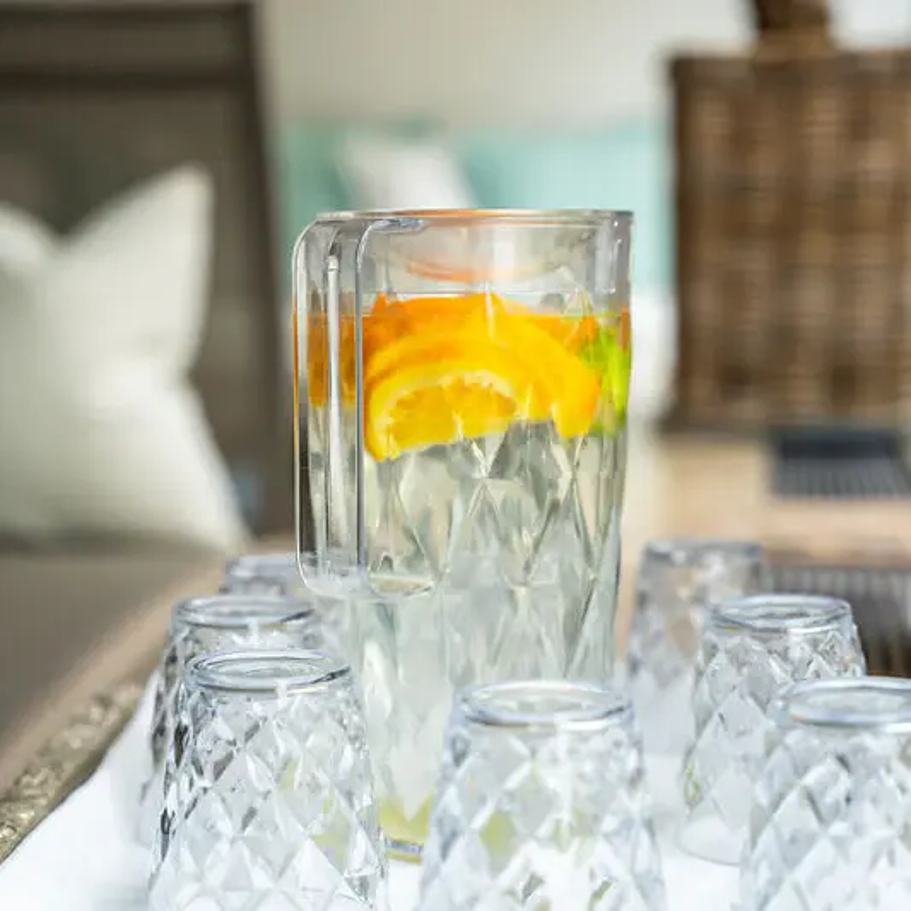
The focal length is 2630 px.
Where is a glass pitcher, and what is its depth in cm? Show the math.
Location: (458, 457)
Edges: (417, 846), (474, 211)
Apparent span = sqrt((474 - 417)^2 + (846 - 211)^2) = 638 px
True span: about 23.3 cm
Distance from the camera = focal length * true span / apparent span = 2630 * 23.3 / 638 = 96.0 cm
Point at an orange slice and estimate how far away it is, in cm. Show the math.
Location: (445, 402)
Edges: (366, 424), (534, 378)
Apparent span = sqrt((534 - 366)^2 + (424 - 378)^2) = 174 px
True span: about 6.3 cm
Distance from the camera = focal length * true span / apparent span = 2630 * 6.3 / 174 = 95.2 cm
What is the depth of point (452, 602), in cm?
96.0
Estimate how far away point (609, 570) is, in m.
0.976
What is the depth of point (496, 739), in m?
0.818
